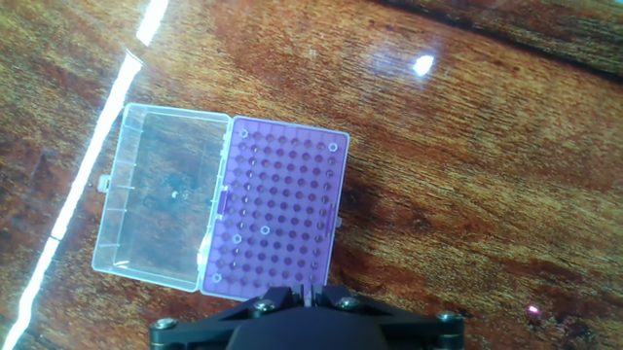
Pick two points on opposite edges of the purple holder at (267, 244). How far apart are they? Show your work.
Real size: about 8.3 cm
Opposite edges: (214, 202), (335, 224)
Apparent size = sqrt((335 - 214)^2 + (224 - 202)^2) = 123 px
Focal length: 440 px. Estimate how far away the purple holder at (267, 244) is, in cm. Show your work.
Depth = focal length * real size / apparent size = 440 * 8.3 / 123 = 29.7 cm
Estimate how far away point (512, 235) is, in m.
0.334
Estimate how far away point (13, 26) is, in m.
0.365
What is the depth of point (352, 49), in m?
0.353
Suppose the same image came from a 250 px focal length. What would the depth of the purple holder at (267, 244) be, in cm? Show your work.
Depth = focal length * real size / apparent size = 250 * 8.3 / 123 = 16.9 cm
